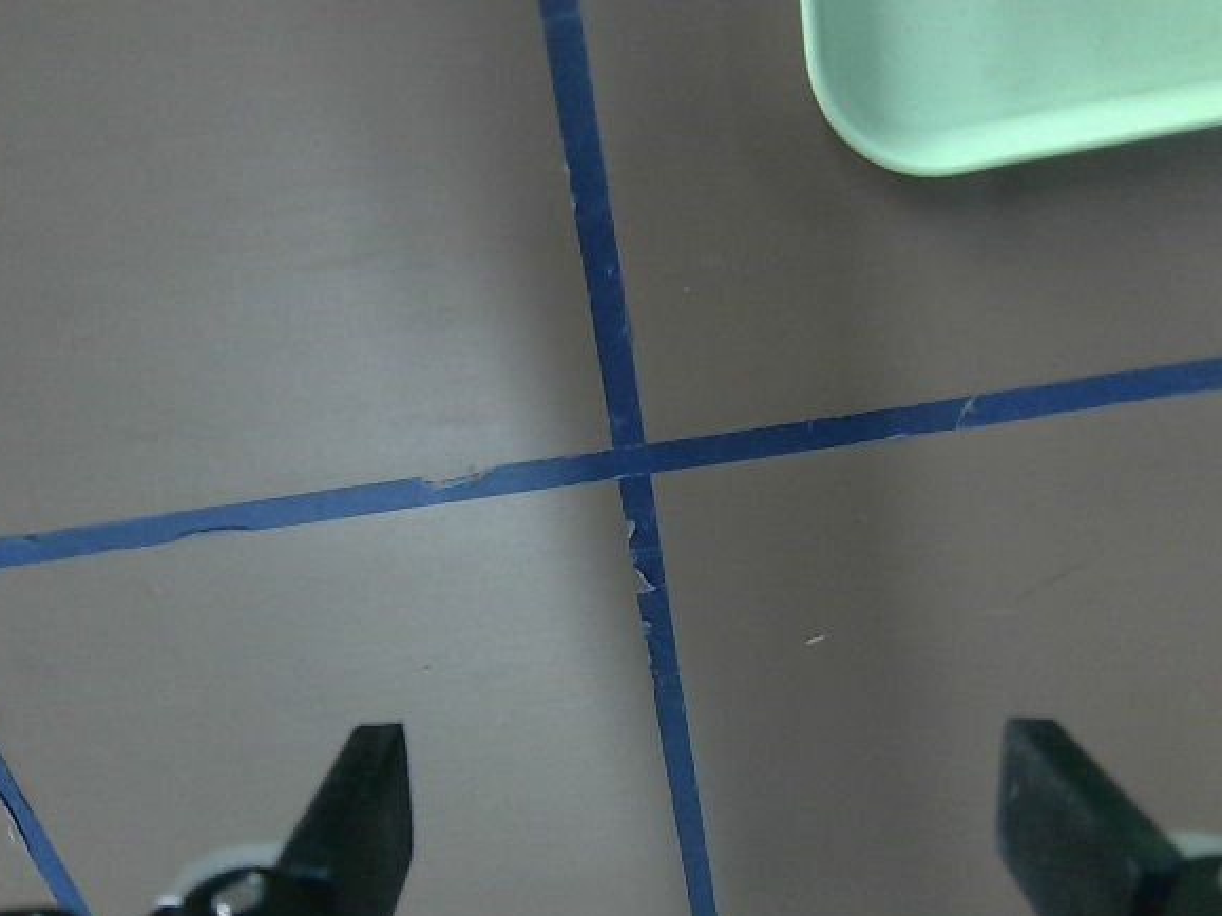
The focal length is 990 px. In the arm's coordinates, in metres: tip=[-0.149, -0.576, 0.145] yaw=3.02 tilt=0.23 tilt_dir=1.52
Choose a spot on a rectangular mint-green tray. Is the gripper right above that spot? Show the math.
Rectangular mint-green tray: pixel (936, 85)
Spot straight below the gripper: (670, 423)
Error right in the picture ≈ 0.067 m
Error up in the picture ≈ 0.092 m
Picture right, in the arm's axes = (cos(yaw), sin(yaw)) = (cos(3.02), sin(3.02)) = (-0.993, 0.121)
Picture up, in the arm's axes = (-sin(yaw), cos(yaw)) = (-0.121, -0.993)
Move = error right × picture right + error up × picture up = 0.067 × (-0.993, 0.121) + 0.092 × (-0.121, -0.993) = (-0.078, -0.083) m
Goal = tip + move = (-0.149, -0.576) + (-0.078, -0.083) = (-0.227, -0.659) m
Distance to move = √((-0.078)² + (-0.083)²) = 0.114 m
Lined up (within 0.02 m)? 0.114 ≥ 0.02, so no
